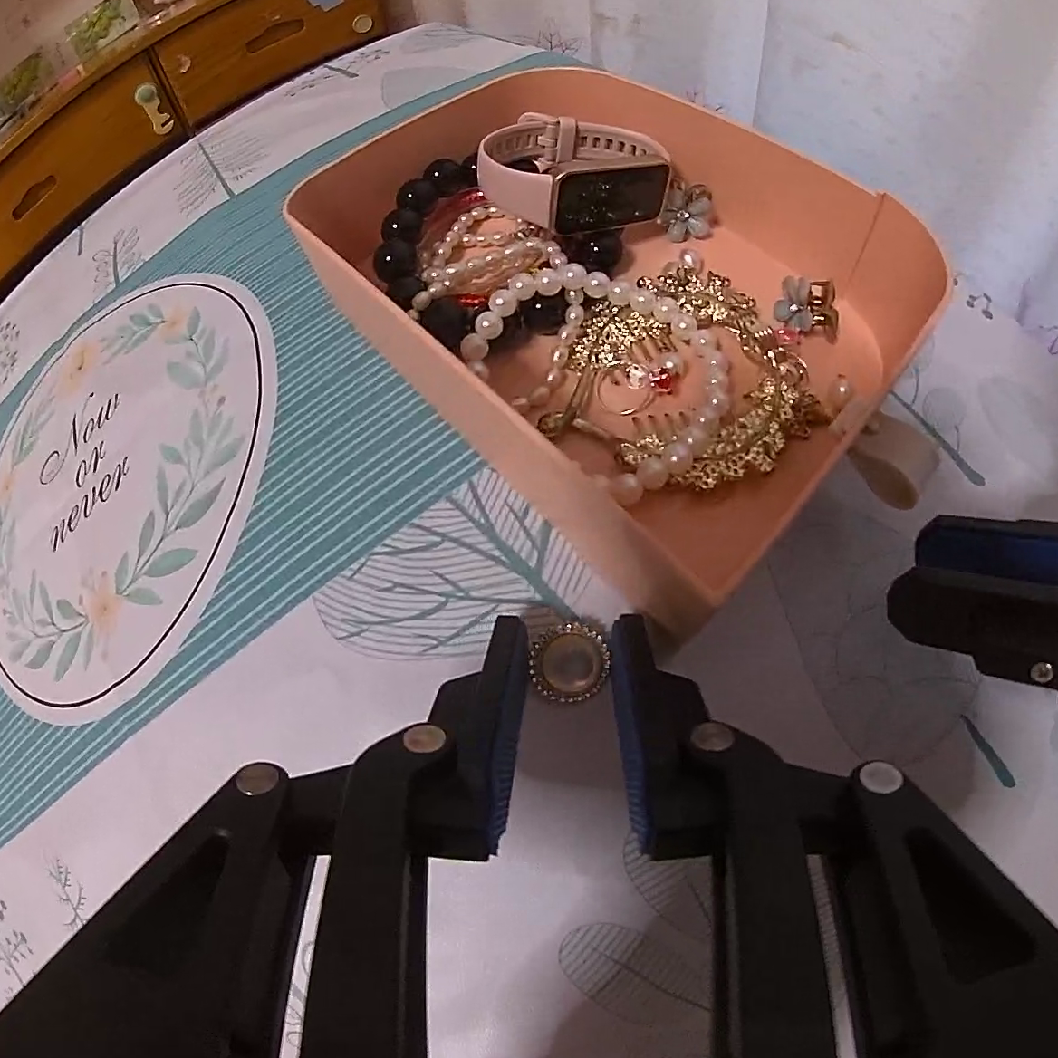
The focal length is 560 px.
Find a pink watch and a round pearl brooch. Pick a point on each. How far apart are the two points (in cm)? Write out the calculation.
Pink watch: pixel (577, 183), depth ≈ 14.9 cm
Round pearl brooch: pixel (570, 665), depth ≈ 12.5 cm
Difference across the image ≈ 13.1 cm
Depth difference = 14.9 - 12.5 = 2.4 cm
Total distance = √(difference across the image² + depth difference²) = √(13.1² + 2.4²) = 13.3 cm
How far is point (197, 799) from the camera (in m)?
0.113
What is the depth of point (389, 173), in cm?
17.1
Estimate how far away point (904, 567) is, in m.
0.134
